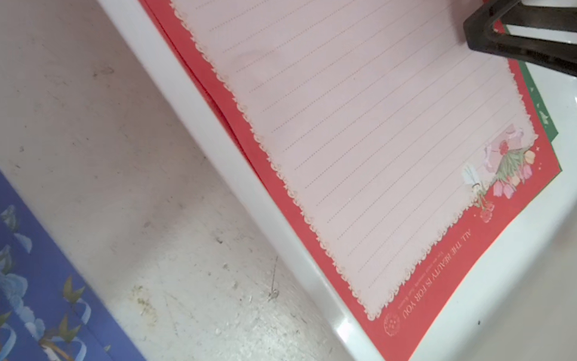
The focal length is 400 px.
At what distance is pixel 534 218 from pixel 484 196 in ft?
0.146

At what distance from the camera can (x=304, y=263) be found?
0.391 ft

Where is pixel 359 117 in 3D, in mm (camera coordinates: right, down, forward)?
(37, -29, 198)

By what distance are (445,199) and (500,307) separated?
0.248 ft

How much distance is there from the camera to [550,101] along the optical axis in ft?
0.776

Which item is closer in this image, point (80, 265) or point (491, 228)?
point (80, 265)

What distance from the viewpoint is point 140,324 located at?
174 mm

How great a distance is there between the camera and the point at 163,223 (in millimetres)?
175

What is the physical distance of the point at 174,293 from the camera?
0.178m

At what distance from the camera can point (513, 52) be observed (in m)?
0.196

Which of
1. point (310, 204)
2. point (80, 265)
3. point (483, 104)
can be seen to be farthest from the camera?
point (483, 104)

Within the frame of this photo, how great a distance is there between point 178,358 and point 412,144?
5.80 inches

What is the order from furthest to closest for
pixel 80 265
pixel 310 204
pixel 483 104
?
1. pixel 483 104
2. pixel 310 204
3. pixel 80 265

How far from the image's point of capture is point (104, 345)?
0.555ft

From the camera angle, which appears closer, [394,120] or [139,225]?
[139,225]

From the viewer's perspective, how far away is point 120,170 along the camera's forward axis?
0.170 metres

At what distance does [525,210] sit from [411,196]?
0.086m

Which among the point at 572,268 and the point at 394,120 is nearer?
the point at 394,120

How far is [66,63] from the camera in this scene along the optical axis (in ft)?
0.536

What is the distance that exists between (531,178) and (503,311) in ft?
0.259

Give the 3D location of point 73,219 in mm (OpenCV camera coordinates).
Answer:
(-81, 14, 166)

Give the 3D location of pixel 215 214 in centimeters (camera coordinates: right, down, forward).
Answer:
(-3.1, 1.4, 18.1)

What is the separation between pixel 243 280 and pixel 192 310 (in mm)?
24
